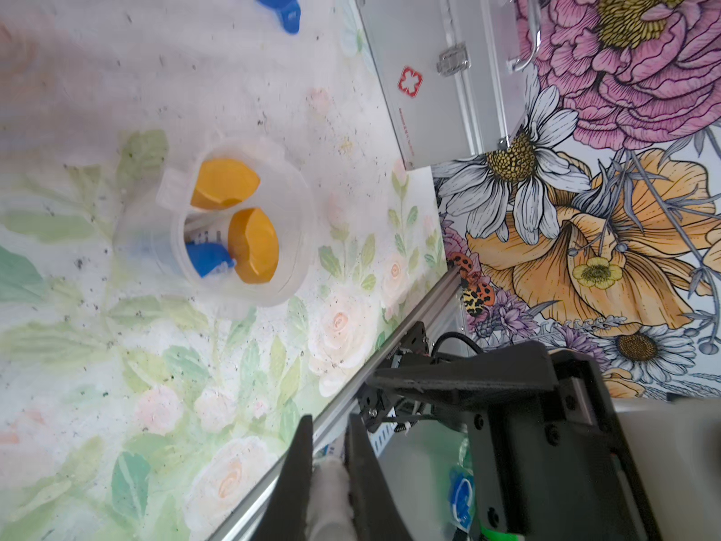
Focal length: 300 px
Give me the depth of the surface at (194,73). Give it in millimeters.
The surface at (194,73) sits about 251mm away.
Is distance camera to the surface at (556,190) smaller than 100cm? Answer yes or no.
Yes.
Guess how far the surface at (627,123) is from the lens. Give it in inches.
I'd estimate 19.3in.
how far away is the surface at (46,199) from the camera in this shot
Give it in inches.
The camera is 7.0in from the surface at (46,199).
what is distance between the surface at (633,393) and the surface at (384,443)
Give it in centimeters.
Just about 50.7cm.
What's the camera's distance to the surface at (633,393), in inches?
About 25.1in.
